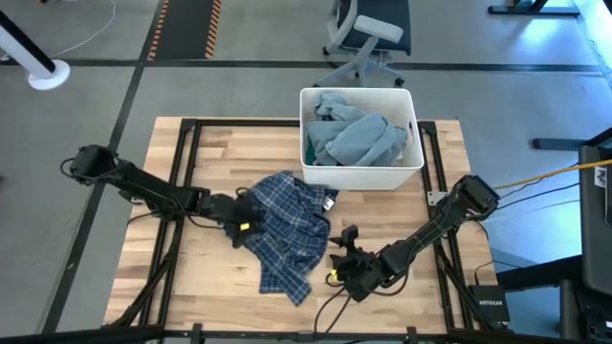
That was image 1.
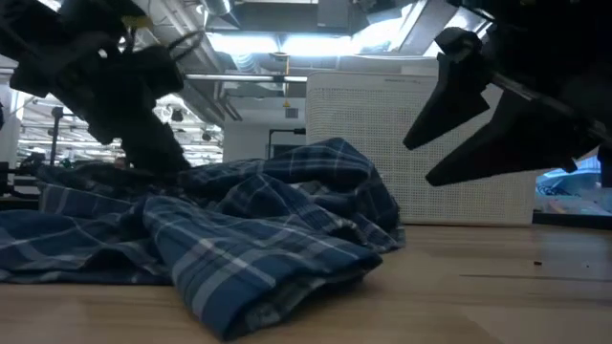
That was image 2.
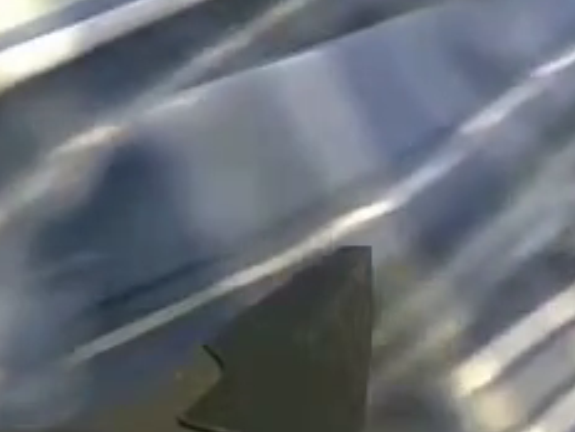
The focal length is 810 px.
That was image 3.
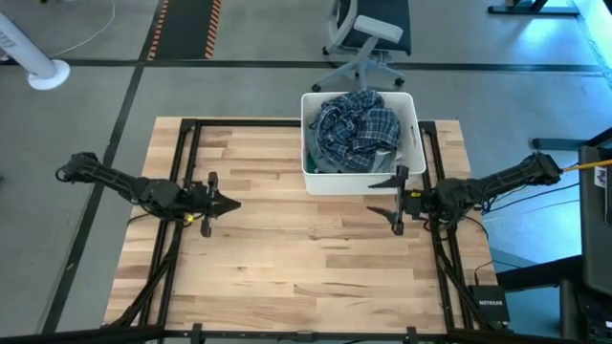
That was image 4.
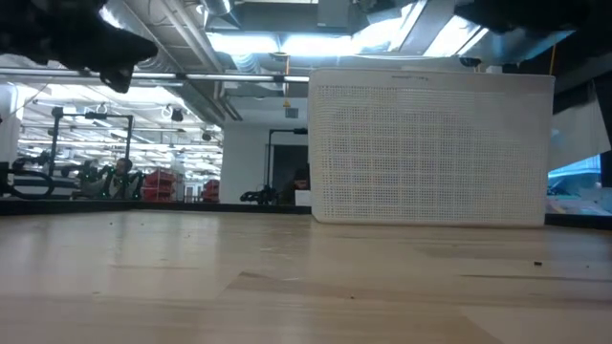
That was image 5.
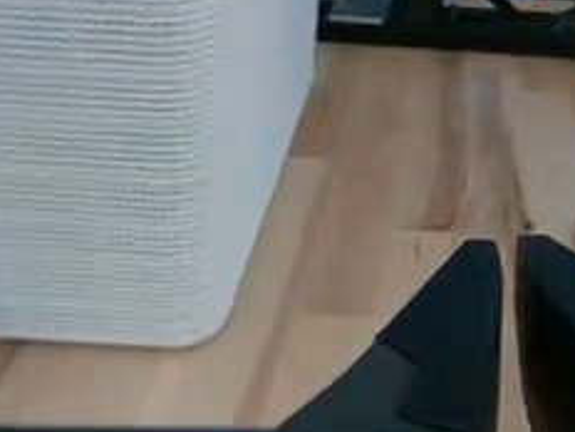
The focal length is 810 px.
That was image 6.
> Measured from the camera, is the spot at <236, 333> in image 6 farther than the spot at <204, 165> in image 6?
Yes
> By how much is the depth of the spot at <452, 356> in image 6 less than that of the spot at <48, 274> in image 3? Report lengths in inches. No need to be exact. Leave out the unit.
3
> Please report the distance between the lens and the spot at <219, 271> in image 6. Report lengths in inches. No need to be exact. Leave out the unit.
15
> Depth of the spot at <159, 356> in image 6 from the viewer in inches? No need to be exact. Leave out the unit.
15
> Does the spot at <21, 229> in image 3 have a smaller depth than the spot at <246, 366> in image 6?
Yes
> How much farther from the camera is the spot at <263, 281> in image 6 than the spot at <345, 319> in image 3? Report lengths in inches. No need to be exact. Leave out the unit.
13
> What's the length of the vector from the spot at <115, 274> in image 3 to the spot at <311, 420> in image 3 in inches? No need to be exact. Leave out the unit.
3
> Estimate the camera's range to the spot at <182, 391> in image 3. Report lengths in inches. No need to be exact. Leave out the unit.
3
